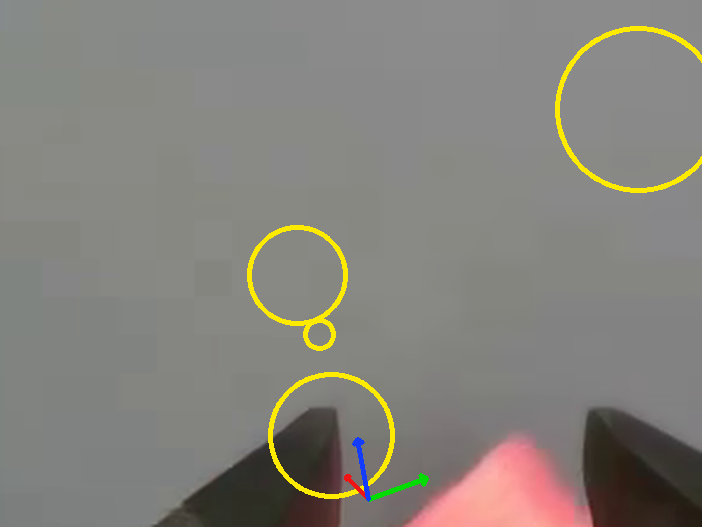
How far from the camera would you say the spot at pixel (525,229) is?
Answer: 7.7 inches
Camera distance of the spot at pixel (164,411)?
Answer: 7.8 inches
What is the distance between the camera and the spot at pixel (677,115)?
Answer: 7.8 inches
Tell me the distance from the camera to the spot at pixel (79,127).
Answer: 8.5 inches
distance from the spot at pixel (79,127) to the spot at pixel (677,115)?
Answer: 6.3 inches
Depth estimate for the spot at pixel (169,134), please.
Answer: 8.4 inches
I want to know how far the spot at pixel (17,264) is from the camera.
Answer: 8.3 inches
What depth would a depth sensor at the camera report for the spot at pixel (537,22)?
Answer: 8.1 inches
